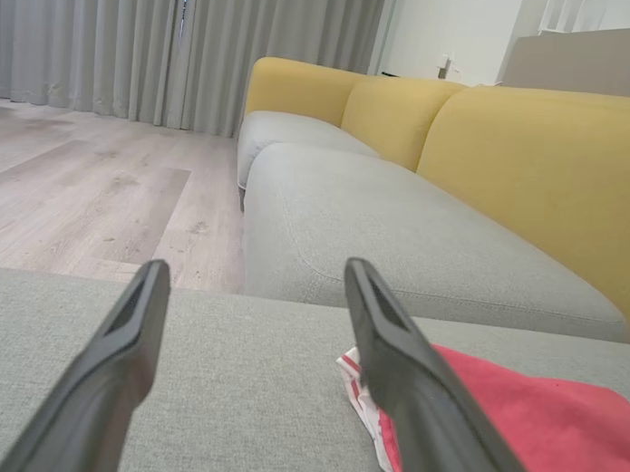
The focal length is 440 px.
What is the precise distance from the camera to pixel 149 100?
133.70 inches

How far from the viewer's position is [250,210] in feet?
4.006

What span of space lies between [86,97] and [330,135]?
7.592ft

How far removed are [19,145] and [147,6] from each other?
5.598 ft

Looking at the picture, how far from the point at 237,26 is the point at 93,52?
1129 millimetres

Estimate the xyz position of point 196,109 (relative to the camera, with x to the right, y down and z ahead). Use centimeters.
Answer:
(-95.7, -102.8, 348.4)

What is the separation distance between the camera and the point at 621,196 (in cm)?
85.8

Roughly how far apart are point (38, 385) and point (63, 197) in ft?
4.921

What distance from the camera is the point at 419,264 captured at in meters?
0.682

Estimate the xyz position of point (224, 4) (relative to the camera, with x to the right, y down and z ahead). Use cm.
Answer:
(-68.4, -175.2, 327.5)

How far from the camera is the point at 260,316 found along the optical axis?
1.291ft

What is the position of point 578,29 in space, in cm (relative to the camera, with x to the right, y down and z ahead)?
(99.9, -78.9, 180.2)

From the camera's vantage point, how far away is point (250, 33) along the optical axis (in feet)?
11.078

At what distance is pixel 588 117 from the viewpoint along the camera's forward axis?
998 millimetres

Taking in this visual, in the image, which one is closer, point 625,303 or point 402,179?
point 625,303

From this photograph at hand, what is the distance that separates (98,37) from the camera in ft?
10.352

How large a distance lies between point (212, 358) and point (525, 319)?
1.688 ft

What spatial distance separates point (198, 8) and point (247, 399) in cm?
358.4

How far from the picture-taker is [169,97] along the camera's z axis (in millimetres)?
3419

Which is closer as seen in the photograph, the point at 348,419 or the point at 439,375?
the point at 439,375

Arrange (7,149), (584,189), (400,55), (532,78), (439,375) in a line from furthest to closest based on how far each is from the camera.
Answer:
(400,55)
(7,149)
(532,78)
(584,189)
(439,375)

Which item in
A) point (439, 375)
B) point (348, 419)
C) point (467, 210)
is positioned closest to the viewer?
point (439, 375)

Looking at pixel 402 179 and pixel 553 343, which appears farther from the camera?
pixel 402 179
